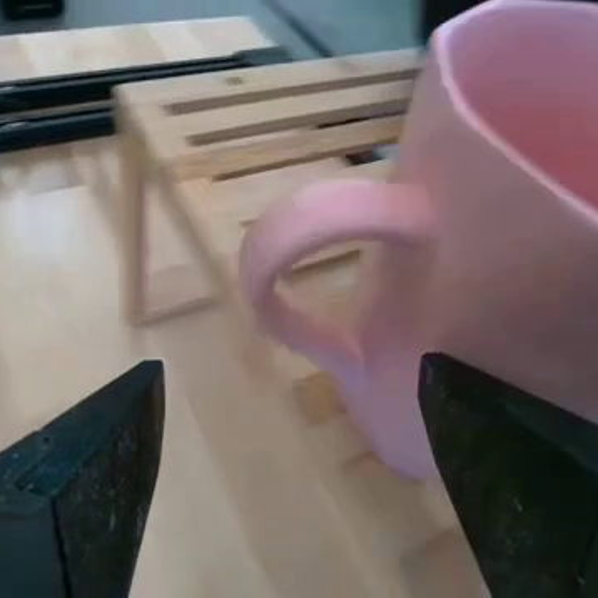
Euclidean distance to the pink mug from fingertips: 5.8 cm
